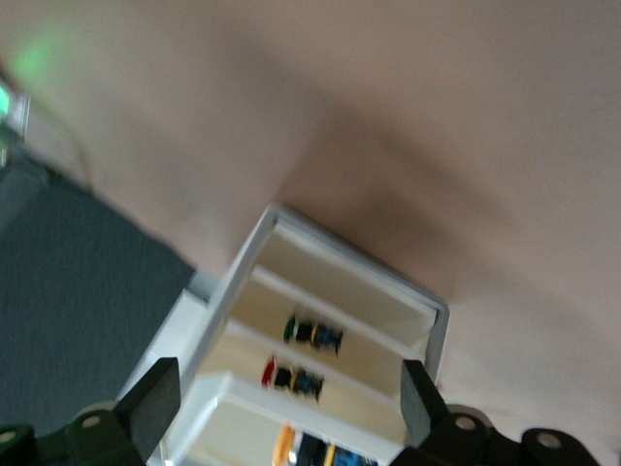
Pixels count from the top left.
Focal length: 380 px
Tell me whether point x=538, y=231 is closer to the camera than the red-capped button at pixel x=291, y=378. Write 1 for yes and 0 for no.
1
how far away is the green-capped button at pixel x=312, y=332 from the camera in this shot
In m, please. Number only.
0.509
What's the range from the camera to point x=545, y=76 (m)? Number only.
0.220
